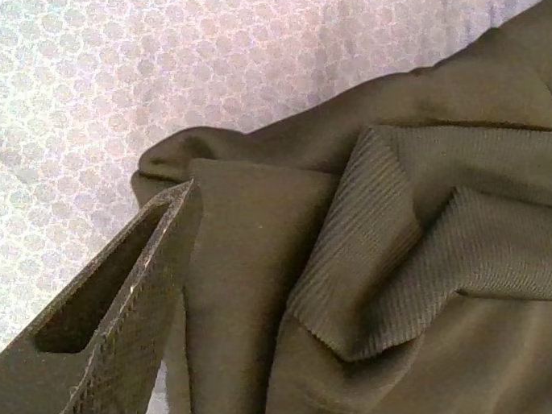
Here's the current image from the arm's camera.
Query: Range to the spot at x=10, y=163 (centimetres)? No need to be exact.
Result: approx. 20 centimetres
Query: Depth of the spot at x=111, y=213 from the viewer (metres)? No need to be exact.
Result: approx. 0.21 metres
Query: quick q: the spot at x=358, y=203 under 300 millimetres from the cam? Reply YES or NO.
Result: YES
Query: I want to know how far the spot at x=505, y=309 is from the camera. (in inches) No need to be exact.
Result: approx. 9 inches
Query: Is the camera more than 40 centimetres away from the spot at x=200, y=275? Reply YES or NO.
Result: NO
